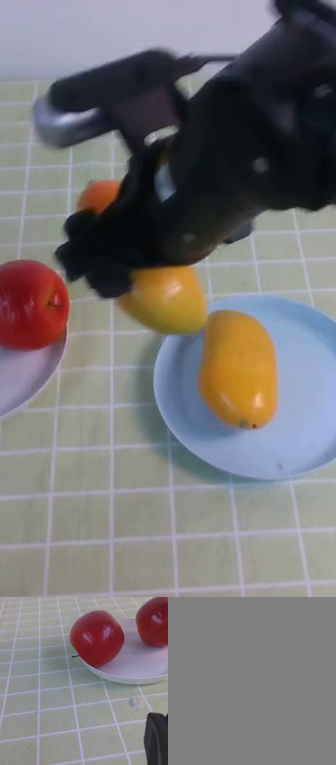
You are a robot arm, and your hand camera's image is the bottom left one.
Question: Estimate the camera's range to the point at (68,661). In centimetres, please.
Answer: 36.8 centimetres

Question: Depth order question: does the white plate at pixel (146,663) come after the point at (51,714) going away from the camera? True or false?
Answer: true

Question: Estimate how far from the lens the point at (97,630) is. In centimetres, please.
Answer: 29.2 centimetres

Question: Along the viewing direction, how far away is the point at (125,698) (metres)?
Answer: 0.295 metres

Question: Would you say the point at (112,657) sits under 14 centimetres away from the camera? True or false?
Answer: false

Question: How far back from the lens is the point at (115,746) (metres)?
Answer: 0.240 metres

